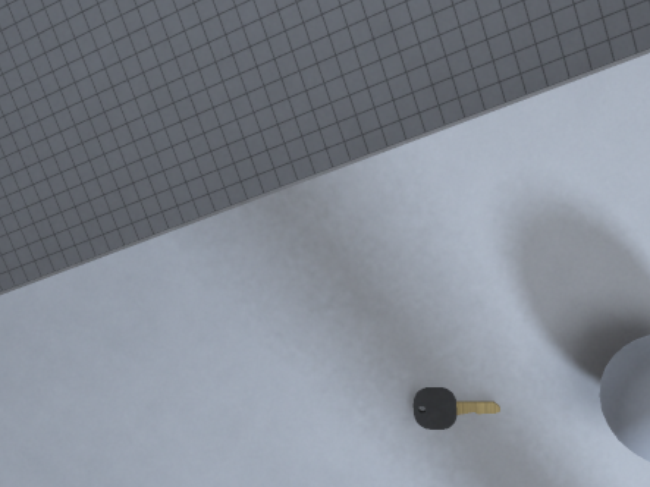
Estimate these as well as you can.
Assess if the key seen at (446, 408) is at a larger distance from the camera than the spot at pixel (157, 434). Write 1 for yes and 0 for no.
0
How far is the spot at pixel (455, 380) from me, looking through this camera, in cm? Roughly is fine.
26
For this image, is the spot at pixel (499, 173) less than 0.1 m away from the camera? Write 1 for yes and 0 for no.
0
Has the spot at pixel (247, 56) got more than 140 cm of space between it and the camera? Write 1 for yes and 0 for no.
0
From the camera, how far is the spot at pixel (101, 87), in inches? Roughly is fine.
46
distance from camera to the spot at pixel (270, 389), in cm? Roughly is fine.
29
